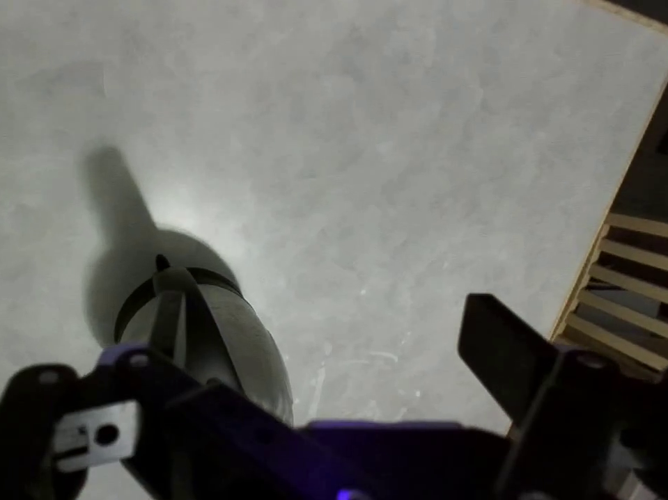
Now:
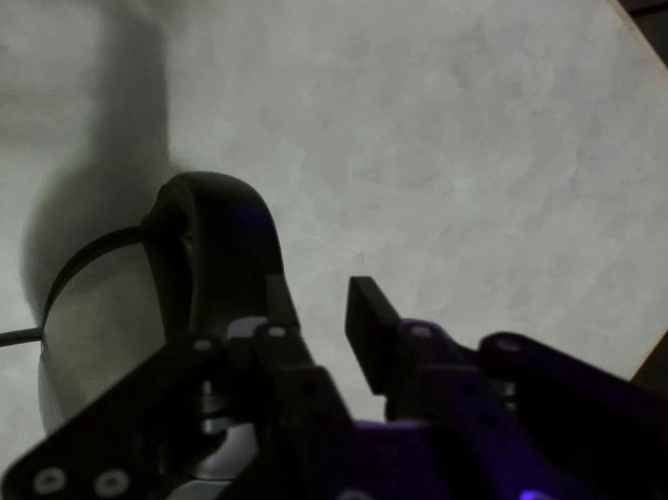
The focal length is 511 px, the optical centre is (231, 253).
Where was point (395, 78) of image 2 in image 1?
[300, 99]
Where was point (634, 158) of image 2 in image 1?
[537, 61]
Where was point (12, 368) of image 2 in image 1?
hidden
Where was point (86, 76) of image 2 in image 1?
[82, 199]
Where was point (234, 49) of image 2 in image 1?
[171, 136]
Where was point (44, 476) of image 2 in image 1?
on the gripper
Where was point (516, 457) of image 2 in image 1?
on the gripper
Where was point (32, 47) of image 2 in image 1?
[41, 198]
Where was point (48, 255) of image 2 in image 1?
[105, 315]
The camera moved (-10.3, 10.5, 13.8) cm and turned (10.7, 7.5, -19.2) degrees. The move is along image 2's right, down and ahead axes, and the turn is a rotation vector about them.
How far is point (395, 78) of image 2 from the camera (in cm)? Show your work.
Match in image 1: (300, 99)
Lens distortion: small
Without the rotation = (300, 99) rotated by (-10.7, -7.5, 19.2) degrees = (262, 217)
Disparity in y = 217 - 78 = 139 px
Pixels from centre = 217 - 253 = -36 px
Depth = (focal length * move down - pixels from centre * move ahead) / disparity = (511 * 10.5 - (-36) * 13.8) / 139 = (5365.5 - (-496.8)) / 139 = 5862.3 / 139 = 42.2 cm
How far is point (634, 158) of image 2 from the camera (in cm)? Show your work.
Match in image 1: (537, 61)
Lens distortion: small
Without the rotation = (537, 61) rotated by (-10.7, -7.5, 19.2) degrees = (471, 259)
Disparity in x = 471 - 634 = -163 px
Pixels from centre = 471 - 231 = 240 px
Depth = (focal length * move right - pixels from centre * move ahead) / disparity = (511 * (-10.3) - 240 * 13.8) / (-163) = (-5263.3 - 3312) / (-163) = -8575.3 / (-163) = 52.6 cm
